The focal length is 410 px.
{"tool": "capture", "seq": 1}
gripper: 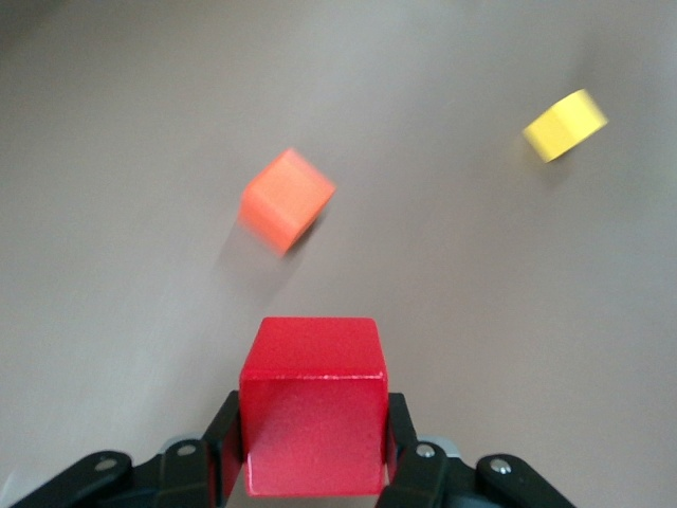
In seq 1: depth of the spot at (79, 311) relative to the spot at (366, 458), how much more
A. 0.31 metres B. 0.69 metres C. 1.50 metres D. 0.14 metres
D.
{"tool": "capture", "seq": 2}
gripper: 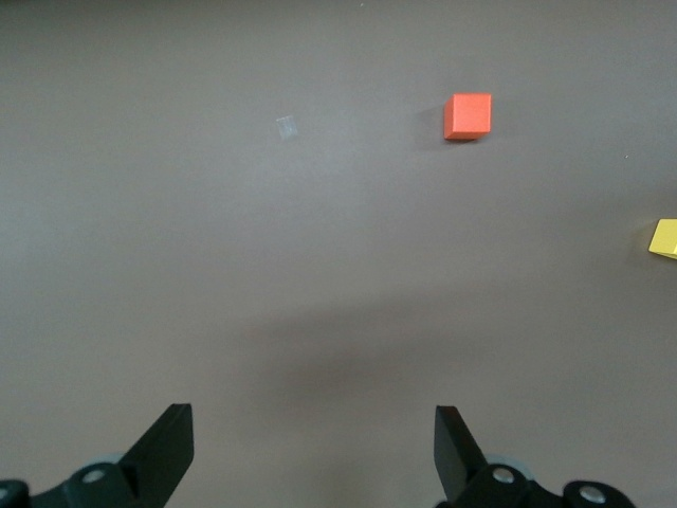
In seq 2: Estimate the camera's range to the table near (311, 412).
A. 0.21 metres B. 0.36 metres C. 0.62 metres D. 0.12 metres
C.
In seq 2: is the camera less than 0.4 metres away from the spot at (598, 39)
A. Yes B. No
B.
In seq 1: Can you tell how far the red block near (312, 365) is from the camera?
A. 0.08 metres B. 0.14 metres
B.
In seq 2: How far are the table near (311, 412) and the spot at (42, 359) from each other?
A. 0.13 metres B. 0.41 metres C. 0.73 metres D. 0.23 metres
B.
